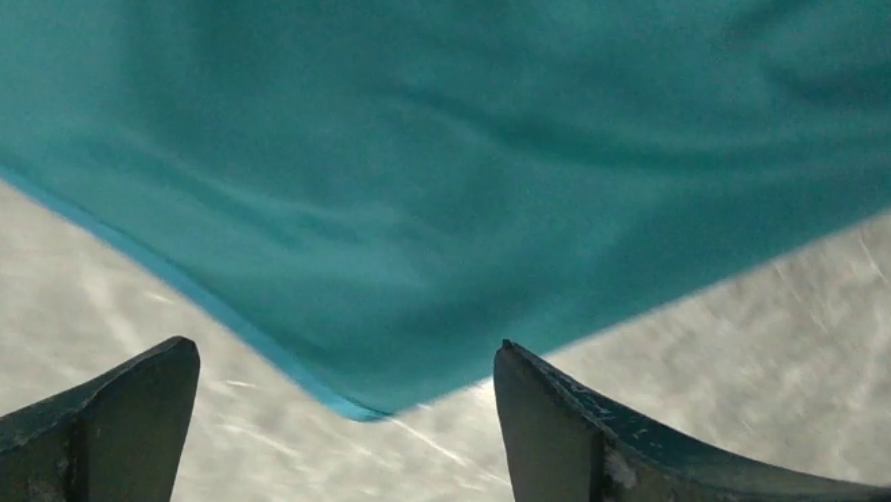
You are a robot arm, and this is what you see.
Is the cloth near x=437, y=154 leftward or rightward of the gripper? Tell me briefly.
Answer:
Right, no doubt.
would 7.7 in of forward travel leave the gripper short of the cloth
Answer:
Nope.
